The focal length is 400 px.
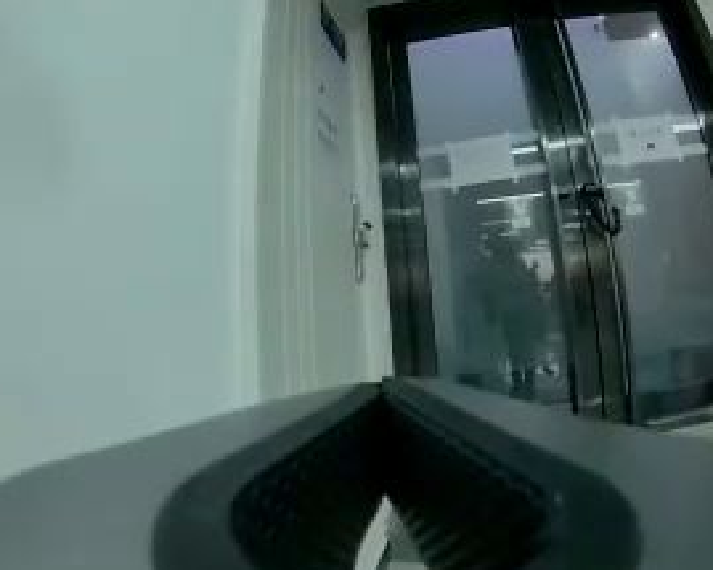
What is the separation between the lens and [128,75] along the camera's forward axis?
1.417 ft

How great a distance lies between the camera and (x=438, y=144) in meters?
2.093

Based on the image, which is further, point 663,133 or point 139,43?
point 663,133

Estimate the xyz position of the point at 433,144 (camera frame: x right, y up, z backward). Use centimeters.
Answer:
(43.1, 77.7, -210.2)

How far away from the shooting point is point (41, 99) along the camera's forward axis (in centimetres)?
31.9

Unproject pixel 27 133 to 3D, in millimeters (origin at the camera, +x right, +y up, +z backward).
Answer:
(-325, 128, -312)

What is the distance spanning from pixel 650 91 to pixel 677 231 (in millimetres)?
840

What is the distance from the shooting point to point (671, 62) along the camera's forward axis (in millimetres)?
1726

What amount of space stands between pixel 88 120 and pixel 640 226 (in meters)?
2.314

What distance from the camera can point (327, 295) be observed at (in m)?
1.306

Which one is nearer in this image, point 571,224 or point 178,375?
point 178,375

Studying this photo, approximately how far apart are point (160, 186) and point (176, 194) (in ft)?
0.114

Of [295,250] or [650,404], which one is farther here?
[650,404]

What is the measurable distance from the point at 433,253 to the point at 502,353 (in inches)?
25.07

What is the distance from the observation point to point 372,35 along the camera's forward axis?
6.759 feet

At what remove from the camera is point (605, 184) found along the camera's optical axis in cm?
186.1

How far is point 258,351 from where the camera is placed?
2.354 feet

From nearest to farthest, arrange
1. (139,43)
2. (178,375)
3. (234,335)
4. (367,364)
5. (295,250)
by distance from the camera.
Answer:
(139,43) → (178,375) → (234,335) → (295,250) → (367,364)

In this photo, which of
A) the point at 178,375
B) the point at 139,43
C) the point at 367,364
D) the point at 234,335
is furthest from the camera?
the point at 367,364

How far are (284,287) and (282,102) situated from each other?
1.616 feet

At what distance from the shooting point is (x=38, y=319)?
34.5cm

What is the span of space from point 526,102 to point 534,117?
112 mm

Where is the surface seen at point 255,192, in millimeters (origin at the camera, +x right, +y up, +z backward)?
(-189, 167, -716)
